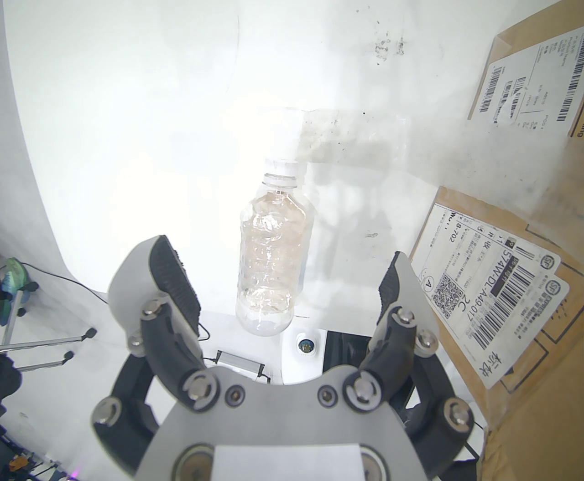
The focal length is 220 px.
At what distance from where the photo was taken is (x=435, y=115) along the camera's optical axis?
7.19 inches

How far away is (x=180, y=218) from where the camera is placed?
0.843ft

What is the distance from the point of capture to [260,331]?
0.227 meters

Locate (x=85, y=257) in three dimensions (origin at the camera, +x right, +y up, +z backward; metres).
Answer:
(-0.290, -0.023, -0.304)

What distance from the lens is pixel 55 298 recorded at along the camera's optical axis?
127.0cm

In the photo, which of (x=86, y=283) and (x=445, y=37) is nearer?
(x=445, y=37)

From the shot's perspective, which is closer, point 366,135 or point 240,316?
point 366,135

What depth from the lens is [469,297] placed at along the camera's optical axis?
14.9 cm

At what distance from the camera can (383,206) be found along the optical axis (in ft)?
0.728

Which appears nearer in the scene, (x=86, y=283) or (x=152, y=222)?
(x=152, y=222)

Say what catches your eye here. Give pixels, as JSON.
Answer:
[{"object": "clear plastic bottle", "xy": [276, 220]}]

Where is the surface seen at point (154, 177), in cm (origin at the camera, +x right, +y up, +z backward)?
(-14.5, 7.2, -24.0)

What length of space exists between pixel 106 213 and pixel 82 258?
99 millimetres

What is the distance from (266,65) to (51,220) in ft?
1.141

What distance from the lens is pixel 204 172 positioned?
231mm

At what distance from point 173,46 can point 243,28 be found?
67 mm

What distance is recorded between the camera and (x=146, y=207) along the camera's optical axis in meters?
0.257

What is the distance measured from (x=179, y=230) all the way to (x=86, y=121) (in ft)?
0.503
